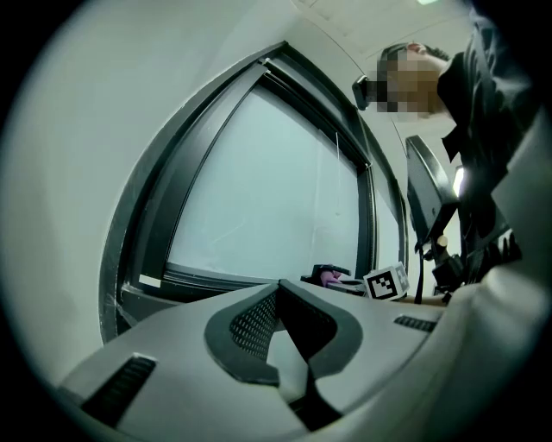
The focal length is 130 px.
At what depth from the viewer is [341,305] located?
0.066 metres

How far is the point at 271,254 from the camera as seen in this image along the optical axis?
35.5cm

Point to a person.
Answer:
(482, 129)

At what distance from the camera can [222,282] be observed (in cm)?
23.2

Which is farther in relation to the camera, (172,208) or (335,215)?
(335,215)

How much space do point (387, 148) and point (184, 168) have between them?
196.7 centimetres

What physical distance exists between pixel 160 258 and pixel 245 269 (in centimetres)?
19.5

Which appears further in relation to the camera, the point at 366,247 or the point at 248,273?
the point at 366,247

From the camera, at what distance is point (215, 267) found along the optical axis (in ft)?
0.890

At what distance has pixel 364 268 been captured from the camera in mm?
590

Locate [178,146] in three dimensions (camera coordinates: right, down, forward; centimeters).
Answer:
(-18.5, -14.0, 19.2)

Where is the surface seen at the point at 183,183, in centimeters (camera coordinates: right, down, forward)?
(-15.2, -6.0, 18.1)

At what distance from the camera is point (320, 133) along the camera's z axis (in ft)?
1.906

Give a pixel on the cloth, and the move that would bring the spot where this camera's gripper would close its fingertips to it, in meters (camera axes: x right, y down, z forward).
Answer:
(331, 276), offset (0.147, 0.105, 0.226)

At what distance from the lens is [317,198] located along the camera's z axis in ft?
1.626

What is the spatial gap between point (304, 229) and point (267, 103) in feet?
1.686

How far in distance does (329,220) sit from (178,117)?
1.879ft

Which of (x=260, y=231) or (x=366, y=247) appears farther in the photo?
(x=366, y=247)

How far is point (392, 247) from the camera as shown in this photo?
3.732 feet
